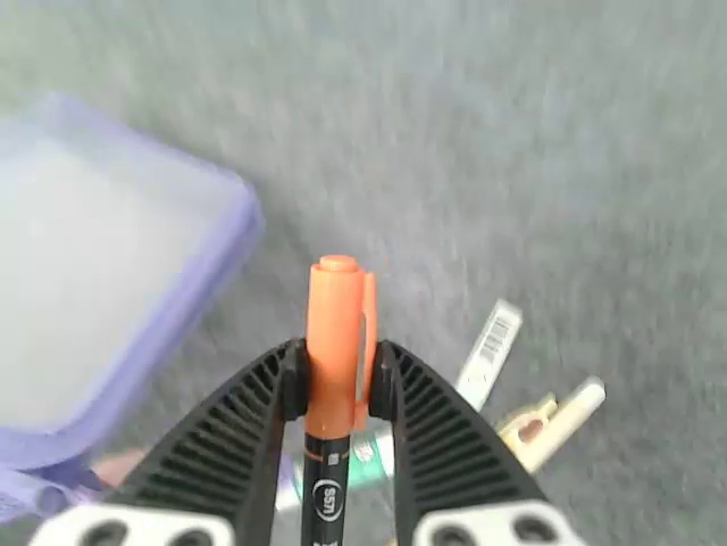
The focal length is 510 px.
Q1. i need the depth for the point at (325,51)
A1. 0.352 m

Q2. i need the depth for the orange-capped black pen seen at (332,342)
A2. 0.121 m

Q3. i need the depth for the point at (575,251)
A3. 0.309 m

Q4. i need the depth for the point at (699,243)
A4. 0.307 m

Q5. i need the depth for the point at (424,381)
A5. 0.114 m

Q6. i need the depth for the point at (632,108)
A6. 0.333 m

